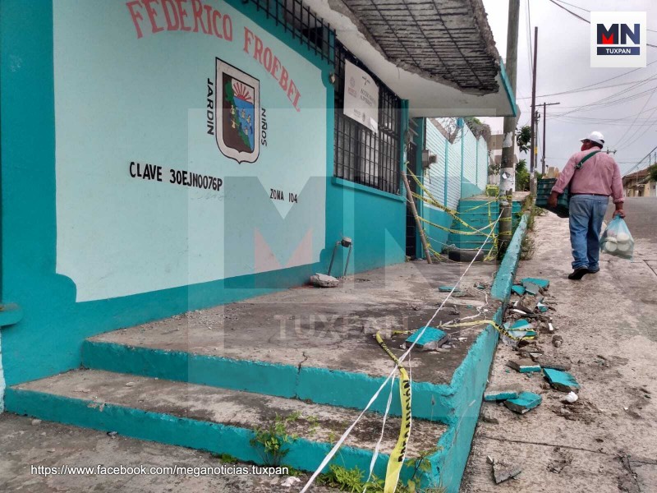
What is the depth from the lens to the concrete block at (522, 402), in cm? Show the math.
Edge pixels: (509, 409), (539, 394)
True span parallel to the image plane ≈ 22.0 cm
Span in pixels = √((539 - 509)² + (409 - 394)²) = 34 px
Focal length ≈ 470 px
Depth = focal length · true span / span in pixels = 470 · 22.0 / 34 = 304.1 cm
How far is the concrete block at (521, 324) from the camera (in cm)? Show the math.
Edge pixels: (508, 328), (532, 327)
True span parallel to the image plane ≈ 23.4 cm
Span in pixels = √((532 - 508)² + (328 - 327)²) = 24 px
Depth = focal length · true span / span in pixels = 470 · 23.4 / 24 = 458.2 cm
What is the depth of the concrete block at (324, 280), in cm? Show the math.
Edge pixels: (309, 278), (339, 283)
True span parallel to the image plane ≈ 37.5 cm
Span in pixels = √((339 - 309)² + (283 - 278)²) = 30 px
Depth = focal length · true span / span in pixels = 470 · 37.5 / 30 = 587.5 cm
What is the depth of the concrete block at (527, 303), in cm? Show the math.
Edge pixels: (516, 301), (535, 309)
True span parallel to the image plane ≈ 22.7 cm
Span in pixels = √((535 - 516)² + (309 - 301)²) = 21 px
Depth = focal length · true span / span in pixels = 470 · 22.7 / 21 = 508.0 cm
